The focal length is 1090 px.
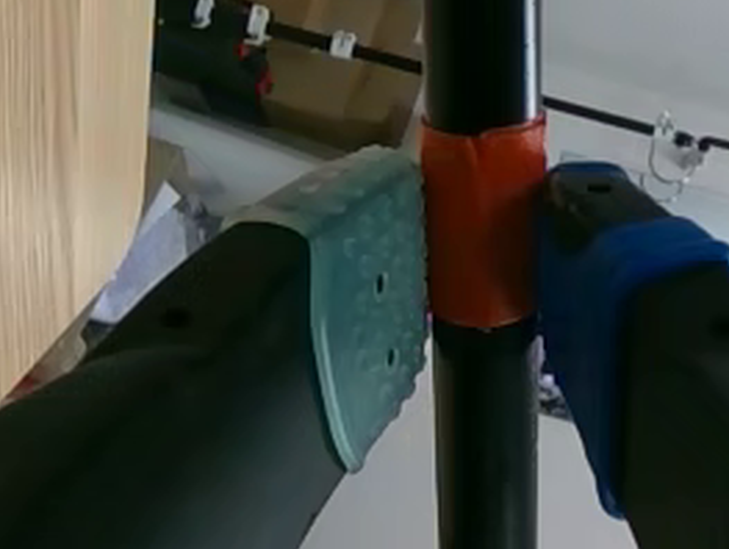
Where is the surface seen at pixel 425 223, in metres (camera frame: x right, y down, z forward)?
(0.007, -0.006, 0.120)

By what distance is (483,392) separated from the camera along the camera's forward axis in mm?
125

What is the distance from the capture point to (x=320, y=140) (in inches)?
98.03

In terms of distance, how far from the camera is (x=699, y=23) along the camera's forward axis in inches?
86.61

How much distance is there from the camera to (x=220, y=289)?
3.77 inches

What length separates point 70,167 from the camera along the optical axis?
0.554 metres

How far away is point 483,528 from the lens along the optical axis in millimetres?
132

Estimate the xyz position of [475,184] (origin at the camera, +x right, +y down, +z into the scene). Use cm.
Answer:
(1.2, -1.0, 11.6)

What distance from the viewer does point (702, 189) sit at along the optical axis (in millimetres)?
2592

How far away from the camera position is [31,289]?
0.561m

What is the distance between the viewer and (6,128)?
485 millimetres
